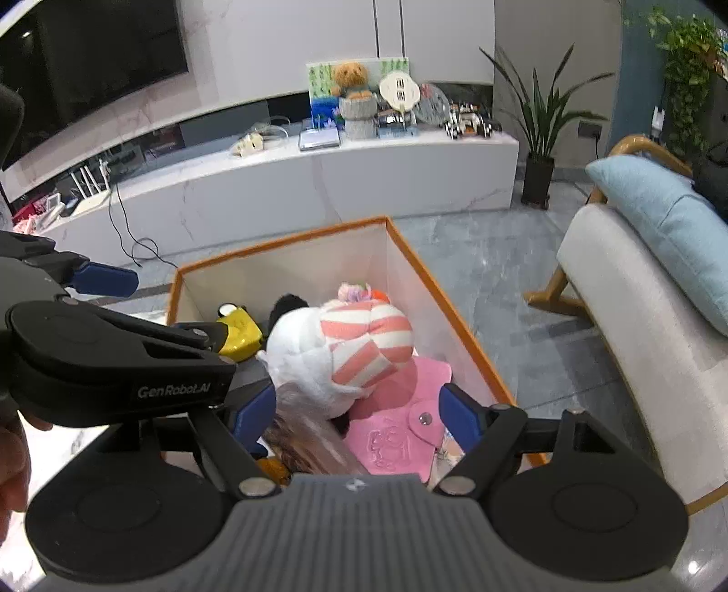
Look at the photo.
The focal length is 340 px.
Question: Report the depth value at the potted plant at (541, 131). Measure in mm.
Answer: 1124 mm

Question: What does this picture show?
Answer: A black gripper is held over an open box of soft toys and other items in a living room with a long white cabinet, a plant and a pale chair.

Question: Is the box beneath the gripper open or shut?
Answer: The box is open.

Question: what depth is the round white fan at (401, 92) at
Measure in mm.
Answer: 1101 mm

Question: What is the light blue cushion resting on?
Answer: It is resting on the pale chair with a wooden frame.

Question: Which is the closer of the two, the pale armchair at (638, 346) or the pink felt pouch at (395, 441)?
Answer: the pink felt pouch

